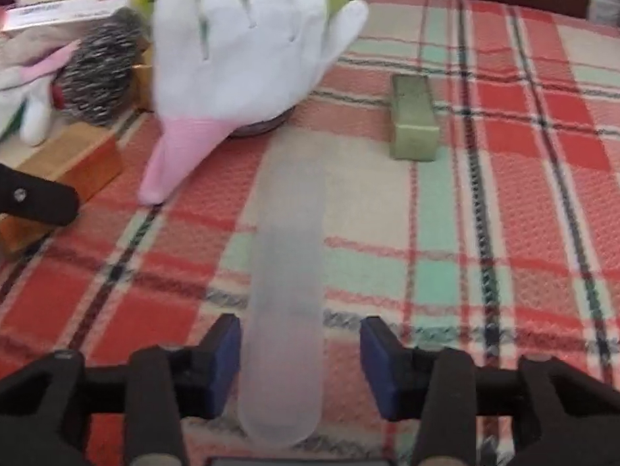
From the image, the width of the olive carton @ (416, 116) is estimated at 2.6 cm.
